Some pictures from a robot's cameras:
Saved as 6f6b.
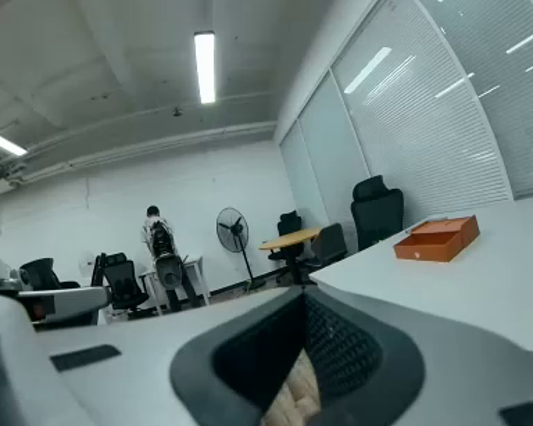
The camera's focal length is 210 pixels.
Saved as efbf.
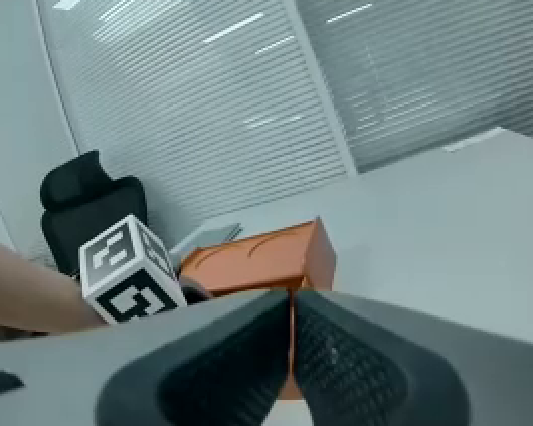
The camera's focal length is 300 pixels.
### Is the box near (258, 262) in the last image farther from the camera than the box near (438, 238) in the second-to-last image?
Nope

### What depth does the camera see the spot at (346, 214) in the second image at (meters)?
0.67 m

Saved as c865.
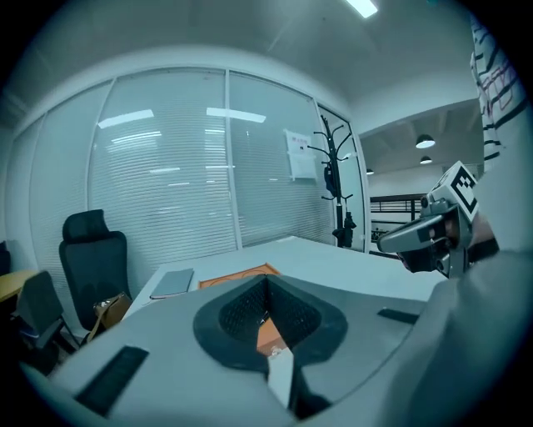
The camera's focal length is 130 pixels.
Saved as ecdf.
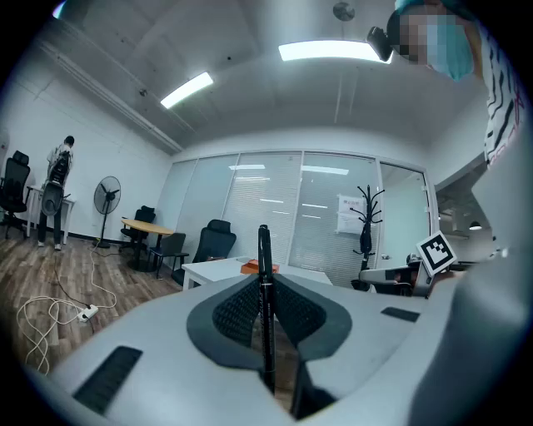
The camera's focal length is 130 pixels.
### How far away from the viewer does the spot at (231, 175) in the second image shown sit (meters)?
1.04 m

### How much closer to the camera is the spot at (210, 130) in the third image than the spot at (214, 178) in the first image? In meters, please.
3.06 m

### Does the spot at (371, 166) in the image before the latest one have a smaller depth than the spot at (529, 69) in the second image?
Nope

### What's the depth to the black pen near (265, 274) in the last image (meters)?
0.10 m

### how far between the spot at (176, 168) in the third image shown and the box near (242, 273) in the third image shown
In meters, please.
0.76 m

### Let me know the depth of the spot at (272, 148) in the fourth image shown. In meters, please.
1.94 m

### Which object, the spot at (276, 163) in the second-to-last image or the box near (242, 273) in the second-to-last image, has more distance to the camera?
The spot at (276, 163) in the second-to-last image

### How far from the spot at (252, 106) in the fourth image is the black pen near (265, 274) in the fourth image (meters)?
3.26 m

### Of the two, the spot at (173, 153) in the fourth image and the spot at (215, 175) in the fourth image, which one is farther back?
The spot at (173, 153) in the fourth image

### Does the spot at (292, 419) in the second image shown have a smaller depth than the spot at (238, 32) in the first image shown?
Yep

